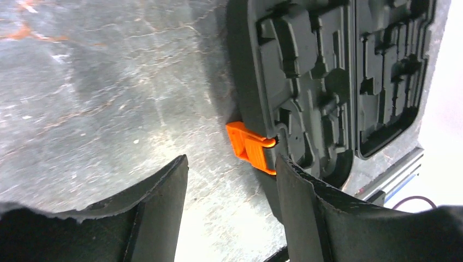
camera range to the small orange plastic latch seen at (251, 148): 19.5 cm
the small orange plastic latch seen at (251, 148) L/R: right
